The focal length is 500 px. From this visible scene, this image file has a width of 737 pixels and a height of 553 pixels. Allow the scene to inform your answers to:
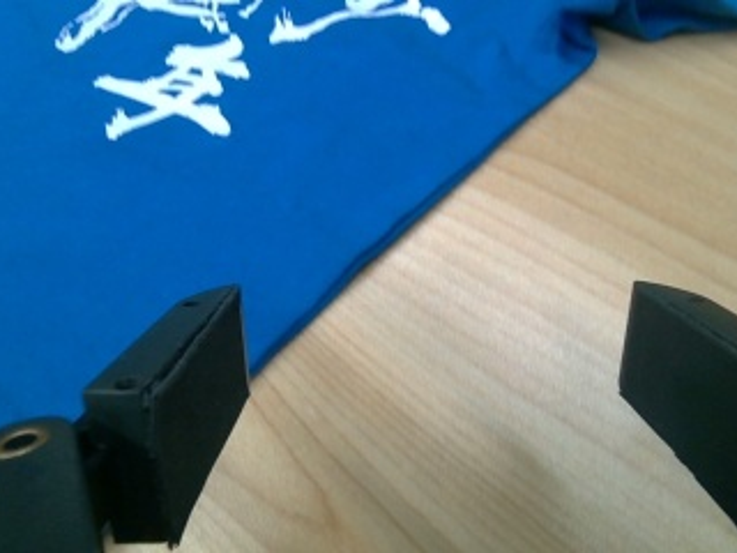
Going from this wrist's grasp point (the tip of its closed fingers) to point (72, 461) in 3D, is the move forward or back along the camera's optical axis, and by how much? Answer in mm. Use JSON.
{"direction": "back", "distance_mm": 56}

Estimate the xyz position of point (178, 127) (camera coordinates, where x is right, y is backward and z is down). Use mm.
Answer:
(-70, -186, -55)

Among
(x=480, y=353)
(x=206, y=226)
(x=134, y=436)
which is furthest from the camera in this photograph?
(x=206, y=226)

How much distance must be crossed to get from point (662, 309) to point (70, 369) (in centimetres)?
14.8

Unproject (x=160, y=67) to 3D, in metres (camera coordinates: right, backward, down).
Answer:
(-0.084, -0.204, -0.084)

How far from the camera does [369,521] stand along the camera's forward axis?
11.9 centimetres

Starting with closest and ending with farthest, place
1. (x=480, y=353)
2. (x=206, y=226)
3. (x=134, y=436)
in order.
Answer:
1. (x=134, y=436)
2. (x=480, y=353)
3. (x=206, y=226)

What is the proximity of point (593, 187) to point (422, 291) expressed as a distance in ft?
0.228

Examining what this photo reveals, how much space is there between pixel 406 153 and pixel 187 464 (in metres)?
0.130

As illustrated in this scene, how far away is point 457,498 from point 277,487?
4.4 centimetres

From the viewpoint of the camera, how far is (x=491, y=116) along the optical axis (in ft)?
0.592

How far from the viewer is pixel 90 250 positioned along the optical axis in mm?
162

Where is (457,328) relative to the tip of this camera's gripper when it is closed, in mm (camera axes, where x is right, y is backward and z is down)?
(13, -30, 8)

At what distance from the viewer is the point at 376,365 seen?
0.138 meters

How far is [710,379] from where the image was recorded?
7.0 centimetres

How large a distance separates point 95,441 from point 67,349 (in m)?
0.098

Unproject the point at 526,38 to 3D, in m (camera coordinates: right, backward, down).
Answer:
(0.064, -0.200, -0.097)

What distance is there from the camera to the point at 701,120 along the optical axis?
0.176 meters

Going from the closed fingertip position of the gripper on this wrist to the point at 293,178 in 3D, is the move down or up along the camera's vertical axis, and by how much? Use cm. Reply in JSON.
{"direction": "up", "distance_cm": 4.0}

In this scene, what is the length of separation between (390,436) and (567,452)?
4.5cm

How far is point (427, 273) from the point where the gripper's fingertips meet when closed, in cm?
4.0

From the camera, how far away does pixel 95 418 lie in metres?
0.063

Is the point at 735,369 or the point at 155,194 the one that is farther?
the point at 155,194

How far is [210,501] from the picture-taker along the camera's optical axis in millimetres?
124

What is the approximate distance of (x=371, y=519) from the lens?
0.392ft

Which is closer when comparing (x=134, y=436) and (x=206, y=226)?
(x=134, y=436)

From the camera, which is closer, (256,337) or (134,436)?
(134,436)
